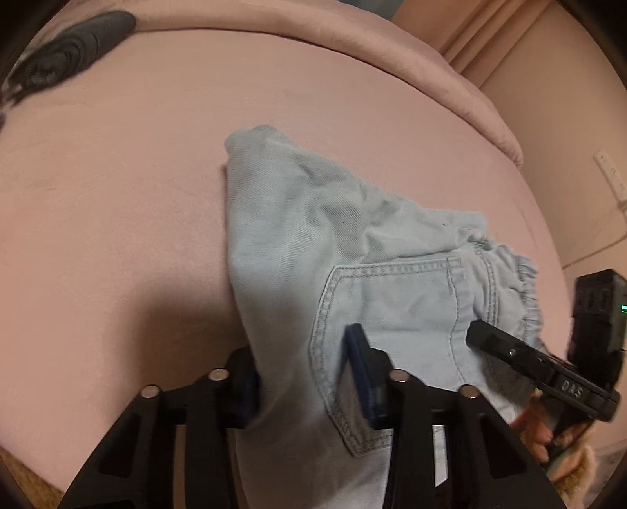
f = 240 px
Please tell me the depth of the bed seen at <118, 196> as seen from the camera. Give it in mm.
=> 122 millimetres from the camera.
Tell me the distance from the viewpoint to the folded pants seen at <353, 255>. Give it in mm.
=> It's about 134 millimetres away.
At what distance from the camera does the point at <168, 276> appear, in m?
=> 0.119 metres.
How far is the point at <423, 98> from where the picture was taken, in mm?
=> 419 millimetres, roughly.
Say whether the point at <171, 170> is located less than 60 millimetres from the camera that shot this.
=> No
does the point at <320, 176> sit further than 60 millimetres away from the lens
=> Yes
